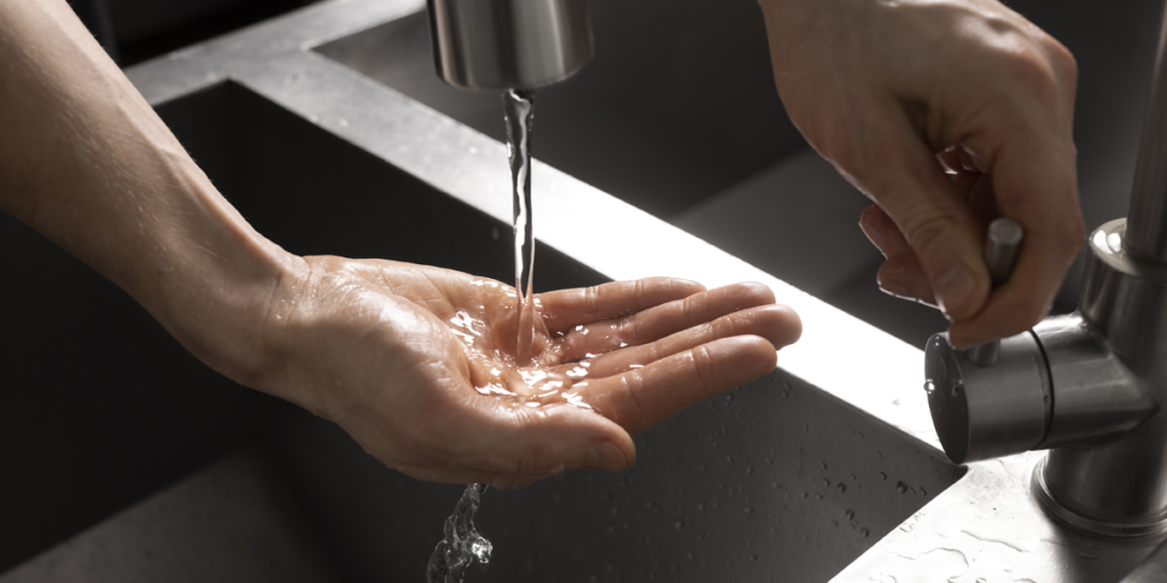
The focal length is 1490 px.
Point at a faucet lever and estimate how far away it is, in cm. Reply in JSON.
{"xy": [1000, 273], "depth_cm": 48.3}
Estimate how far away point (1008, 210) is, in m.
0.485
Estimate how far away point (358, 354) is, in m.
0.595
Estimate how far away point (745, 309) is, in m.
0.612
